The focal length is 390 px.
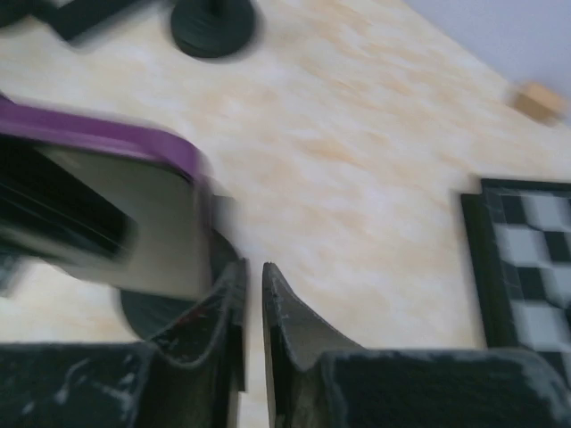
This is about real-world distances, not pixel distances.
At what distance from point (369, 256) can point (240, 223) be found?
0.129 metres

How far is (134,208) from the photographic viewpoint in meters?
0.099

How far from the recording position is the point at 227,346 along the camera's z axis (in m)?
0.071

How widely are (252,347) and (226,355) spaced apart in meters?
0.017

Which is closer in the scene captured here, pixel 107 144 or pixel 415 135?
pixel 107 144

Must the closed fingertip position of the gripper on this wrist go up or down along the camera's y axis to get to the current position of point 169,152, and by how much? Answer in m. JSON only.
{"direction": "up", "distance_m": 0.034}

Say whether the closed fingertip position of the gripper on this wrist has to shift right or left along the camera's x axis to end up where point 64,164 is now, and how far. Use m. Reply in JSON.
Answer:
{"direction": "left", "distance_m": 0.035}

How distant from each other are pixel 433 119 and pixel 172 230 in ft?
1.348

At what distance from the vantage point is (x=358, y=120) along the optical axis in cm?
43.4

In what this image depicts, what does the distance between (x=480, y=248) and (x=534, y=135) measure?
19.4cm

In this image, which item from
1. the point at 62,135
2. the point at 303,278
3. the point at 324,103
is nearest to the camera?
the point at 62,135

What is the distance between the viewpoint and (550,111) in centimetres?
45.7

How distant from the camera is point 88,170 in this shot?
0.268 ft

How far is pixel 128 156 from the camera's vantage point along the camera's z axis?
0.075 meters

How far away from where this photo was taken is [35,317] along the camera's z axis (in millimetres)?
309

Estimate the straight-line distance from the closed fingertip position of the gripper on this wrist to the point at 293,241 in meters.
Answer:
0.223

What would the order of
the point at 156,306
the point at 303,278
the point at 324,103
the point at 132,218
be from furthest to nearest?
the point at 324,103, the point at 303,278, the point at 156,306, the point at 132,218

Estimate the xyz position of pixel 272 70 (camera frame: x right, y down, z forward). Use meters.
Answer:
(-0.015, -0.163, 0.441)

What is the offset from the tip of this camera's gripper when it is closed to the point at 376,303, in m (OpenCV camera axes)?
(0.095, 0.061, 0.212)

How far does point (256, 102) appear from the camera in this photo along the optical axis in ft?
1.385

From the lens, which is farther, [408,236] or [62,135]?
[408,236]

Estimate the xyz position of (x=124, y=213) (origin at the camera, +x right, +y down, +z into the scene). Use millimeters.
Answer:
(-45, 0, 104)

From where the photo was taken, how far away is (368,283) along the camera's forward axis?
1.202ft

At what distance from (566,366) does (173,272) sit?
34.3cm

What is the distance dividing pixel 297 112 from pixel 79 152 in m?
0.369

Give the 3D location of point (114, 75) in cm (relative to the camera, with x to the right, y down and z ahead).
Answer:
(-18.5, -15.0, 40.7)

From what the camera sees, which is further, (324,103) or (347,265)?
(324,103)
